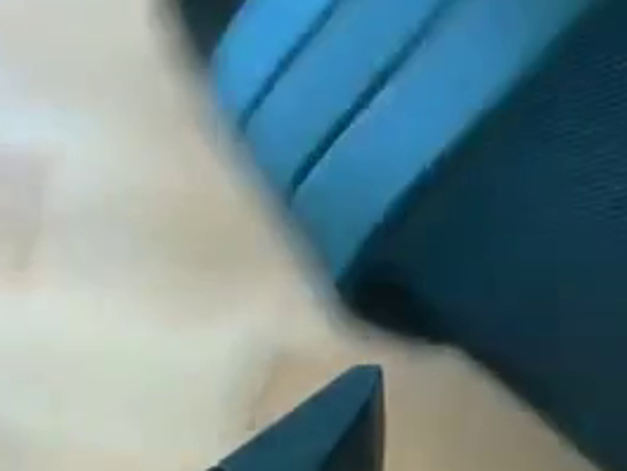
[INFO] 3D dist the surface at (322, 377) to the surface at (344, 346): 1.0 centimetres
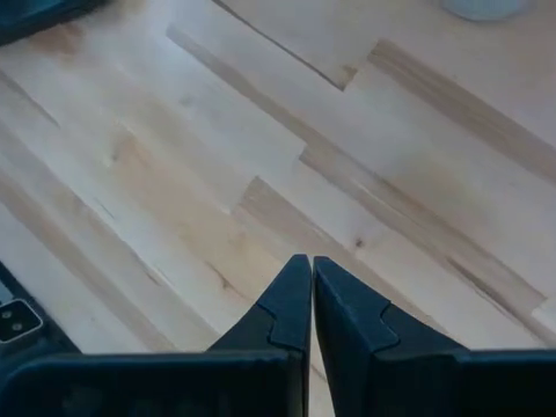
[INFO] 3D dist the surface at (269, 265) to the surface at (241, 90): 13.9 centimetres
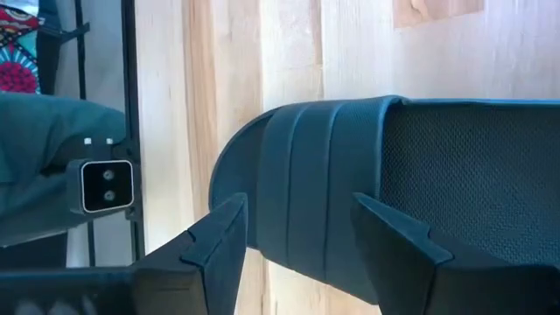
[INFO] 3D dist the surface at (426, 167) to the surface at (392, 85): 5.8 centimetres
